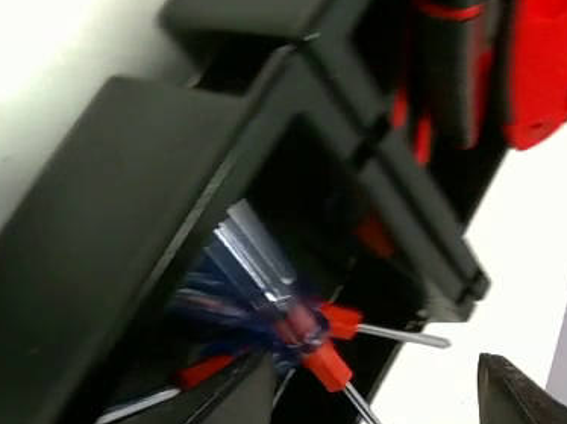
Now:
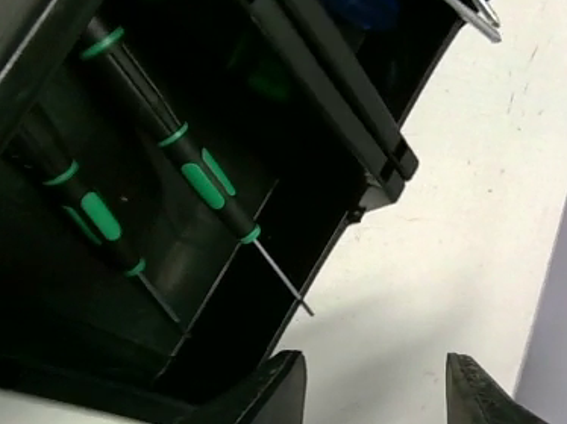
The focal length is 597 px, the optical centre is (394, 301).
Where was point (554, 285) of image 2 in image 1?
out of view
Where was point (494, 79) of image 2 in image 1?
hidden
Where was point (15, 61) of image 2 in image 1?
moved
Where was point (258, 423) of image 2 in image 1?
on the gripper
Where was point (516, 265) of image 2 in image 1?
out of view
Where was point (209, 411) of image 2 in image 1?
on the gripper
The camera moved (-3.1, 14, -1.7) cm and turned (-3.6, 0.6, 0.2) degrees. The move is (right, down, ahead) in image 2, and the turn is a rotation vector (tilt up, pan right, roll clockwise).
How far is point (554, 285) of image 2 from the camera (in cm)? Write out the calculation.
In image 1: out of view, so can't triangulate
Estimated depth: about 75.4 cm
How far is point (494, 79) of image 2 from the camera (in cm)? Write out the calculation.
In image 1: hidden, so can't triangulate
Estimated depth: about 42.8 cm
